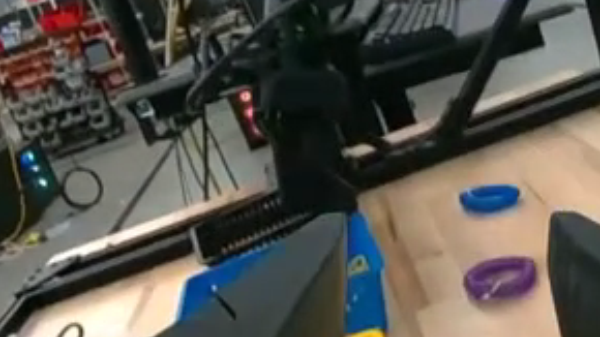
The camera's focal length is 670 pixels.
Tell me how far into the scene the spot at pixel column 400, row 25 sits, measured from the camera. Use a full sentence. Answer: The distance from the camera to the spot at pixel column 400, row 25 is 112.7 cm.
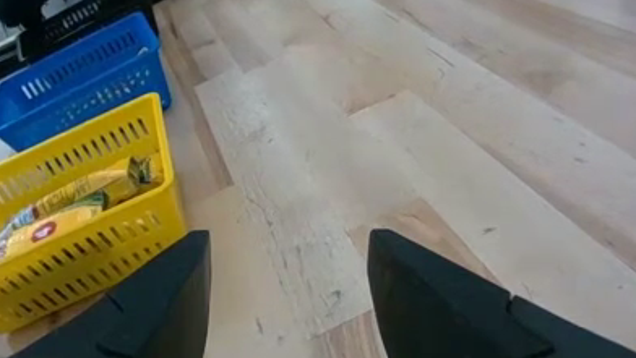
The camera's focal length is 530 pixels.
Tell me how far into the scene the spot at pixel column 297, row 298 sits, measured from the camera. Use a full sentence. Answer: The distance from the camera to the spot at pixel column 297, row 298 is 25.7 cm.
